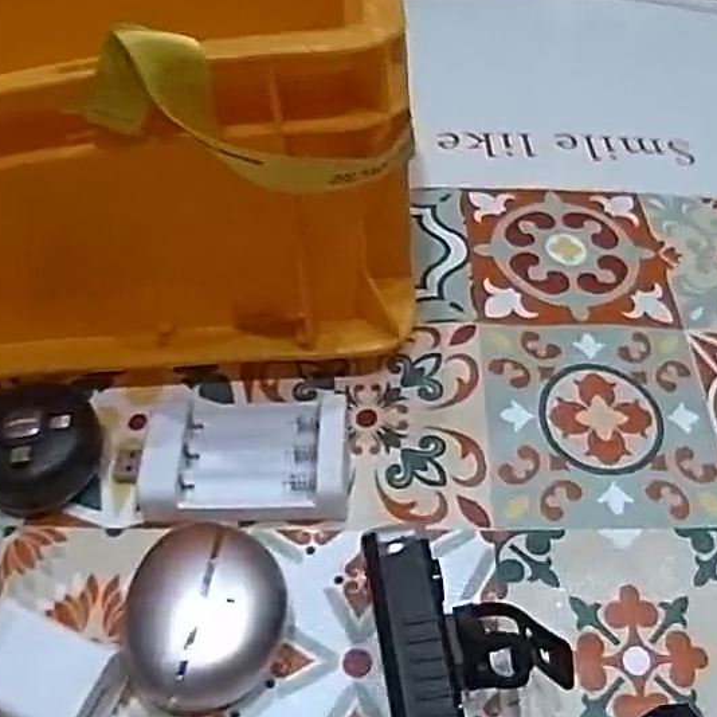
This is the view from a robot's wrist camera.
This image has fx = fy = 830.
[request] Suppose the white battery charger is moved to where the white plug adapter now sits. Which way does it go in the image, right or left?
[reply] left
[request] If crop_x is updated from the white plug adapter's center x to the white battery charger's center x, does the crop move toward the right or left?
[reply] right
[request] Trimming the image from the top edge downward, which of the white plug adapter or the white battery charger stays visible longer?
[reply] the white plug adapter
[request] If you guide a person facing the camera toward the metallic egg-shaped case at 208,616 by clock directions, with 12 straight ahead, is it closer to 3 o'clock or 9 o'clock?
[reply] 3 o'clock
